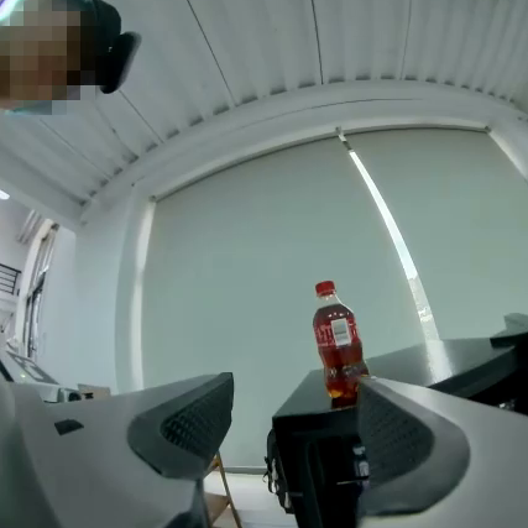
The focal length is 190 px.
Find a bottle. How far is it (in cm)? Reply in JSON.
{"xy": [339, 359], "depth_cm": 22.4}
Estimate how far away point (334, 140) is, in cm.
129.8
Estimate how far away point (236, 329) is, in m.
0.987
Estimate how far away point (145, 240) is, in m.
1.340
